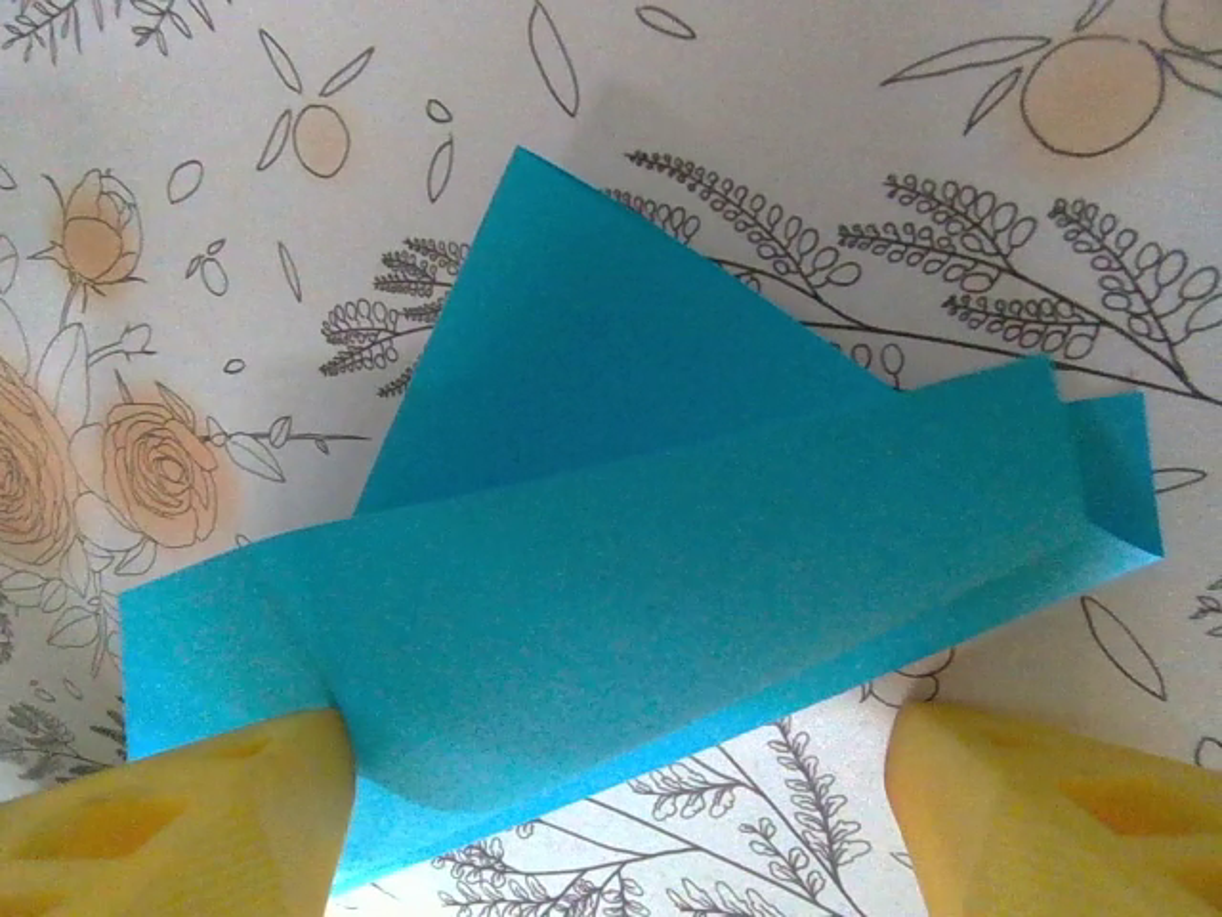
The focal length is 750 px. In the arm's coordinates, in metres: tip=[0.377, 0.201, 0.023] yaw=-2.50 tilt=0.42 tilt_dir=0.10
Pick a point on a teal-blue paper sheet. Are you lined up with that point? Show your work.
Teal-blue paper sheet: pixel (669, 574)
Going straight down, the gripper lands at: (626, 742)
Gap right in the picture ~ 0.007 m
Gap up in the picture ~ 0.025 m
Picture right, in the arm's axes = (cos(yaw), sin(yaw)) = (cos(-2.50), sin(-2.50)) = (-0.801, -0.598)
Picture up, in the arm's axes = (-sin(yaw), cos(yaw)) = (0.598, -0.801)
Move = gap right * picture right + gap up * picture up = 0.007 * (-0.801, -0.598) + 0.025 * (0.598, -0.801) = (0.009, -0.024) m
New position = tip + move = (0.377, 0.201) + (0.009, -0.024) = (0.386, 0.177) m
Length of the move = sqrt(0.009**2 + (-0.024)**2) = 0.026 m
Lined up (within 0.02 m)? 0.026 >= 0.02, so no
